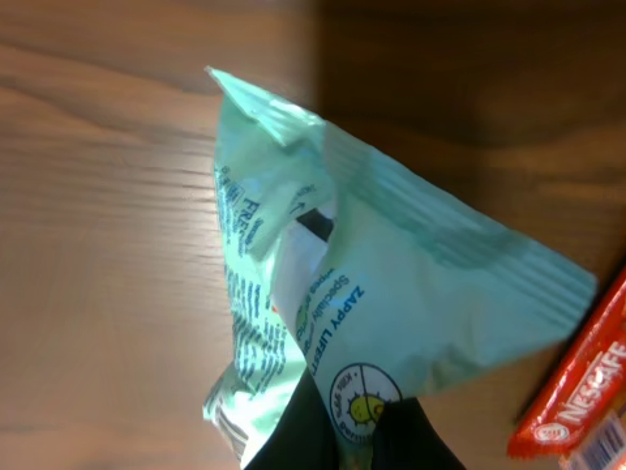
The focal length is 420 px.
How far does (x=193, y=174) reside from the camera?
159 millimetres

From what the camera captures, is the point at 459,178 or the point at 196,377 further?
the point at 196,377

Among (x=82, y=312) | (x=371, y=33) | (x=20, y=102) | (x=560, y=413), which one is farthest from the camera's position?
(x=82, y=312)

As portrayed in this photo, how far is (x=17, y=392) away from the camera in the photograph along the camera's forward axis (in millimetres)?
242

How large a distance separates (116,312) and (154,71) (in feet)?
0.371

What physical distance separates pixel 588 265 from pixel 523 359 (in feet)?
0.176

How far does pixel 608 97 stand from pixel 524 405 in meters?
0.145

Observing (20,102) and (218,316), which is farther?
(218,316)

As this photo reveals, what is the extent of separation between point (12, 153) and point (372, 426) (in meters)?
0.166

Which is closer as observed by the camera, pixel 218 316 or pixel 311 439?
pixel 311 439

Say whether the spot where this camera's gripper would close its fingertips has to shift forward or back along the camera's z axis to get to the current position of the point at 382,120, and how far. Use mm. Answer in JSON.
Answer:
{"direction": "forward", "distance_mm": 44}

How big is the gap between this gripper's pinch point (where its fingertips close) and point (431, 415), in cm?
13.7

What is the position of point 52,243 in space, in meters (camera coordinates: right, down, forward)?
(-0.108, 0.004, 0.185)

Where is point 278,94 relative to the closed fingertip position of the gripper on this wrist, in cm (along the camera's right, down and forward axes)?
(-1.8, -8.1, 4.5)

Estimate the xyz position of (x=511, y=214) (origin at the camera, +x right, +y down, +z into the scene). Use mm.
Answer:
(73, -7, 149)

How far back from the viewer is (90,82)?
0.147 m

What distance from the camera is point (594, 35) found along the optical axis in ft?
0.385

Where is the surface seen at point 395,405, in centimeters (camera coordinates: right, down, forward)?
(1.4, 2.9, 7.0)

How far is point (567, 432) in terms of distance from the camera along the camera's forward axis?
184mm

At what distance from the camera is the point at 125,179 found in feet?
0.539

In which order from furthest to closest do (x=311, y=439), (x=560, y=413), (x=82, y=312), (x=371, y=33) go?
(x=82, y=312) → (x=560, y=413) → (x=371, y=33) → (x=311, y=439)

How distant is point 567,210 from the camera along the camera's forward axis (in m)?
0.145

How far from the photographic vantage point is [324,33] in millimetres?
129

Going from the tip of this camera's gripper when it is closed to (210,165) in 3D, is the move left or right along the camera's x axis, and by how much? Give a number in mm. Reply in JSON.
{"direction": "left", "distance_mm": 44}

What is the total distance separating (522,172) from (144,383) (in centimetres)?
20.4

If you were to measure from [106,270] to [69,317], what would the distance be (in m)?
0.039

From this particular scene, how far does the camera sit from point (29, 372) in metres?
0.232
